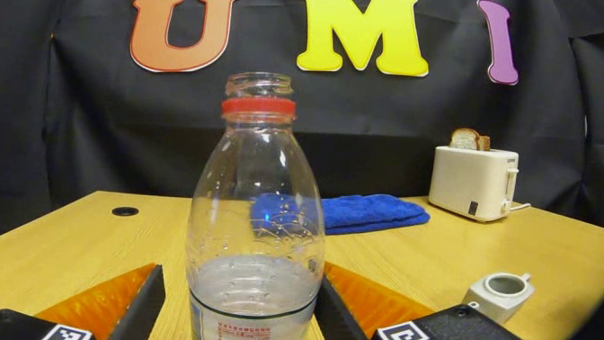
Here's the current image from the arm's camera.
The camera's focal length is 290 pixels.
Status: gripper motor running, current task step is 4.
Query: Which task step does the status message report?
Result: Step 4
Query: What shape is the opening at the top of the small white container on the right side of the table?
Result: Round
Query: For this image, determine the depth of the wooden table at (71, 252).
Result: roughly 0.261m
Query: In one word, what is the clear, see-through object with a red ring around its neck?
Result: Bottle
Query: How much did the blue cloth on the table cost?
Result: Can't tell from the photo.
